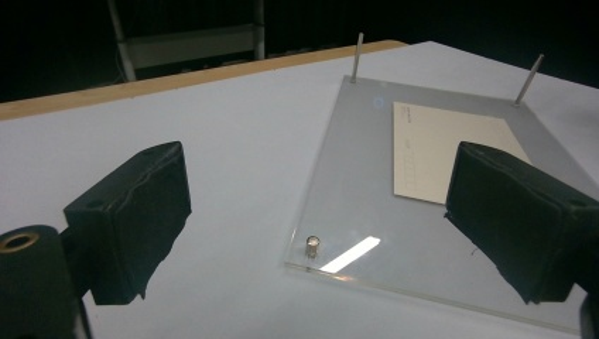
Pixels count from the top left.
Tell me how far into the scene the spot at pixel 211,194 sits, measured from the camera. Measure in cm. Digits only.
23.6
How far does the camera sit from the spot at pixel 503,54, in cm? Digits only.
86.4
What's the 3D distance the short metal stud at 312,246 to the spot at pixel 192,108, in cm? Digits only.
23.6
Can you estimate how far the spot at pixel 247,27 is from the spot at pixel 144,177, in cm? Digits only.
197.3
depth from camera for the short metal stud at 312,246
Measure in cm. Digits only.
19.1
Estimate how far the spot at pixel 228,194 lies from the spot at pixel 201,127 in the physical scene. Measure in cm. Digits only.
11.0
